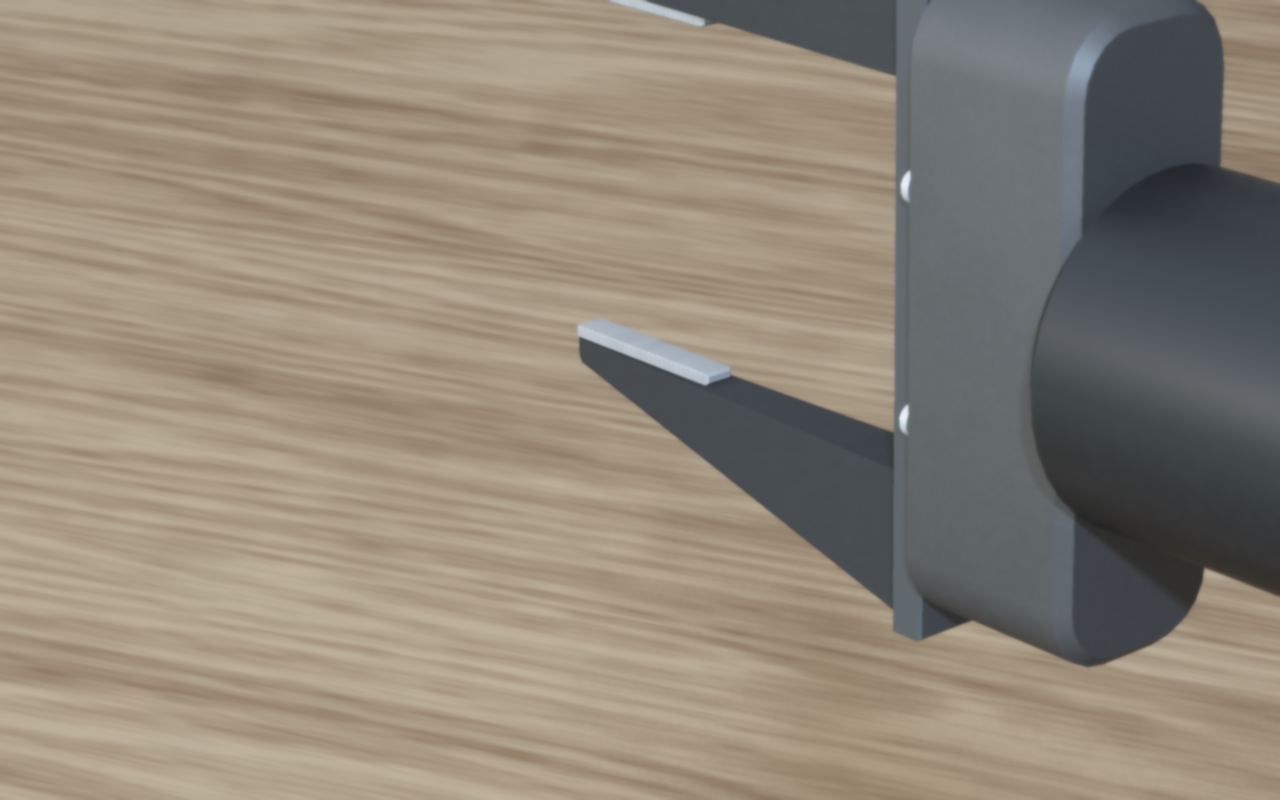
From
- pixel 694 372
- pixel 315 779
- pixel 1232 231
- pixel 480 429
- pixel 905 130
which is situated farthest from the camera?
pixel 480 429

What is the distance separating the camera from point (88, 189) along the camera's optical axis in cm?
206.8

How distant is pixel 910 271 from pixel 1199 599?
127.7 centimetres

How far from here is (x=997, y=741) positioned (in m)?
1.704

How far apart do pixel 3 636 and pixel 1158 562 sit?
54.33 inches

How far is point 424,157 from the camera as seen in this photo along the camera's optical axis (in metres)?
2.055

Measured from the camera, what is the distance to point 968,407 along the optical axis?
19.64 inches

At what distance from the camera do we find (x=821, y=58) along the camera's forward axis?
2077mm

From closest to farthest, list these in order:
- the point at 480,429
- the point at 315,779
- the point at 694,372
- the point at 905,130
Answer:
1. the point at 905,130
2. the point at 694,372
3. the point at 315,779
4. the point at 480,429

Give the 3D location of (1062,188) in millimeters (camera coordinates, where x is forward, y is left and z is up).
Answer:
(475, -55, 27)

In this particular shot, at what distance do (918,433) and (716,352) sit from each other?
1406mm

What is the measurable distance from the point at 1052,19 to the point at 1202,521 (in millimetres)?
69

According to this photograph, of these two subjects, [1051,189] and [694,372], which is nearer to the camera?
[1051,189]

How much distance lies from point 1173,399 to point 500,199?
1577 millimetres

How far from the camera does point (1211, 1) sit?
2.074 metres

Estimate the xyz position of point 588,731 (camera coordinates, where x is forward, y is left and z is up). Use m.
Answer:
(1.737, 0.024, -0.157)

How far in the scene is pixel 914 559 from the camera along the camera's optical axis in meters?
0.515

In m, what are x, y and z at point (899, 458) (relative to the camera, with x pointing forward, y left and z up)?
(0.519, -0.037, -0.008)

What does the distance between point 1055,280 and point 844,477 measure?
0.073 meters

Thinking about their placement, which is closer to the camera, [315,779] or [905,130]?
[905,130]

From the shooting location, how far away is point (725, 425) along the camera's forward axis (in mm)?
560

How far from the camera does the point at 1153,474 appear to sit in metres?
0.461

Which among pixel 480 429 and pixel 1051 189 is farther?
pixel 480 429
